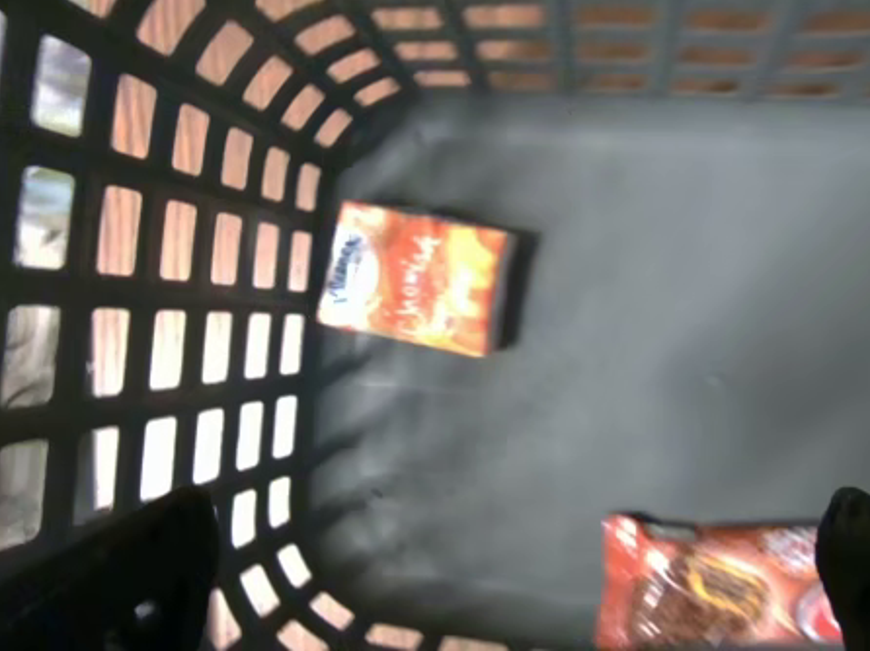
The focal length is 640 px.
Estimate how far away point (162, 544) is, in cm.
8.7
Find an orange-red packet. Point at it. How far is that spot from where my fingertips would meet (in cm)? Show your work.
Where the fingertips would meet: pixel (505, 525), depth ≈ 9.5 cm
Orange-red packet: pixel (418, 264), depth ≈ 25.7 cm
Ahead = object depth − fingertip depth = 25.7 − 9.5 = 16.2 cm
Right of the fingertips ≈ -3.7 cm
Down from the fingertips ≈ -4.9 cm
Distance = √(ahead² + right² + down²) = √(16.2² + (-3.7)² + (-4.9)²) = 17.3 cm
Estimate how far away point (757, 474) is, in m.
0.261
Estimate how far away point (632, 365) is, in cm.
27.1
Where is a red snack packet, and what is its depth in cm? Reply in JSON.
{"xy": [709, 583], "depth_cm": 24.9}
